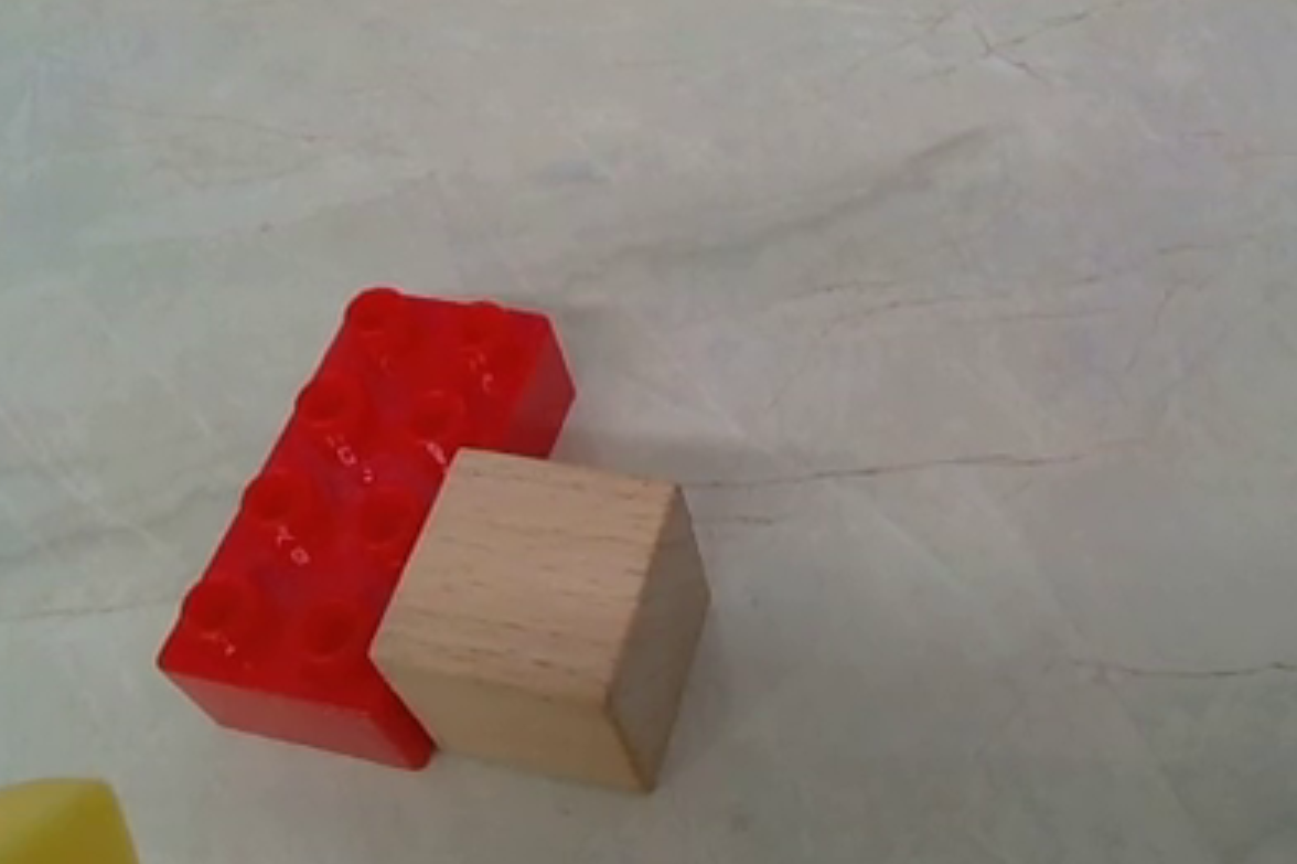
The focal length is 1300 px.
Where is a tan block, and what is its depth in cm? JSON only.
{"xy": [550, 604], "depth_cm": 14.9}
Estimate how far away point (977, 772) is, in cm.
16.3
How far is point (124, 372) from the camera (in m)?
0.219
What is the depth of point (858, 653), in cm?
17.5
